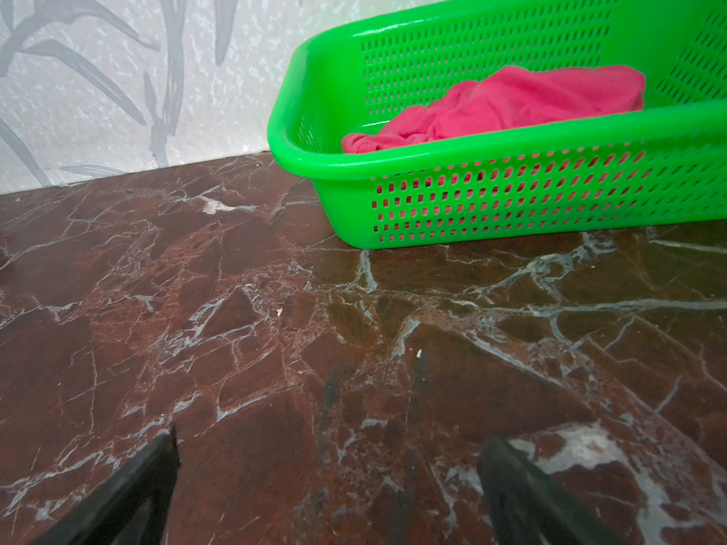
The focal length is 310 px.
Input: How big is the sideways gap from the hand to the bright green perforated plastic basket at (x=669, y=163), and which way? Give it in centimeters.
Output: 19.1 to the right
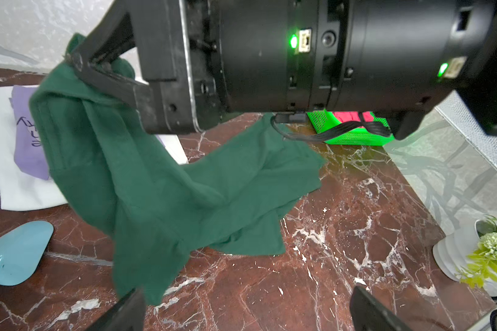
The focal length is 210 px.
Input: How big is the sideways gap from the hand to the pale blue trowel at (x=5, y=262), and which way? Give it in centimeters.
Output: 30.0 to the left
